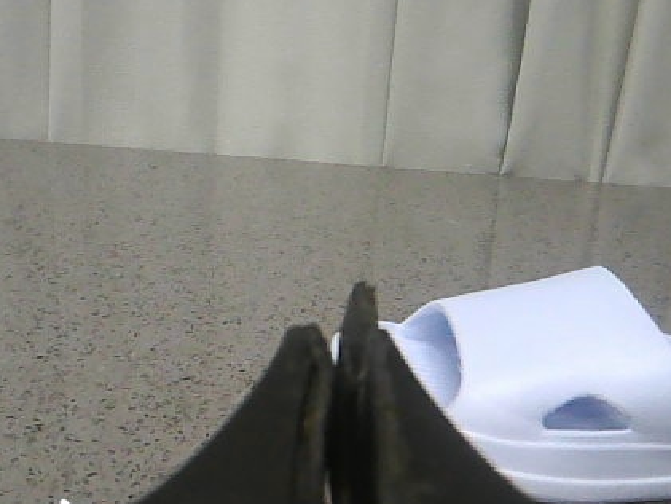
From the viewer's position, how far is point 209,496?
0.240 feet

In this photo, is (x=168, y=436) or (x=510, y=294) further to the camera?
(x=510, y=294)

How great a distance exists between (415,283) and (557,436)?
7.83 inches

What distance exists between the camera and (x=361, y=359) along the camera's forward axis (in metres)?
0.106

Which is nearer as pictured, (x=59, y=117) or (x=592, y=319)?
(x=592, y=319)

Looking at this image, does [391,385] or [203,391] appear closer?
[391,385]

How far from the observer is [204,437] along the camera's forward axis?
305 mm

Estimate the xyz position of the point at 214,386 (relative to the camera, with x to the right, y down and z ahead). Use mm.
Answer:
(-52, 58, 341)

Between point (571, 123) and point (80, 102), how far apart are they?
18.15 inches

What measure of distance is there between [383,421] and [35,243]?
1.454ft

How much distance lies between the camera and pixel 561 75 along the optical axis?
2.357 ft

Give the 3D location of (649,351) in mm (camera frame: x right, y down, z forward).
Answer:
(114, 36, 287)

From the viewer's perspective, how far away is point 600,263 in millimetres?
535

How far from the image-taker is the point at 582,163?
2.473 feet

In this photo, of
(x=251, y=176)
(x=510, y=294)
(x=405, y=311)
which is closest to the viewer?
(x=510, y=294)

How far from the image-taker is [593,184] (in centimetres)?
75.3

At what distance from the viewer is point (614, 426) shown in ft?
0.939

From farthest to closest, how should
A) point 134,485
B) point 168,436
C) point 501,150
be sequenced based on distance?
point 501,150
point 168,436
point 134,485

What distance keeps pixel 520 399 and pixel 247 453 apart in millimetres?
219

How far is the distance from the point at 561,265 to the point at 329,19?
32.2cm

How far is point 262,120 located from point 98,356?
41.4cm

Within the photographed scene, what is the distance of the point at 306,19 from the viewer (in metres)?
0.700

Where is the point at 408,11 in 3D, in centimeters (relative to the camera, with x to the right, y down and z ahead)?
(6.6, -21.7, 69.7)
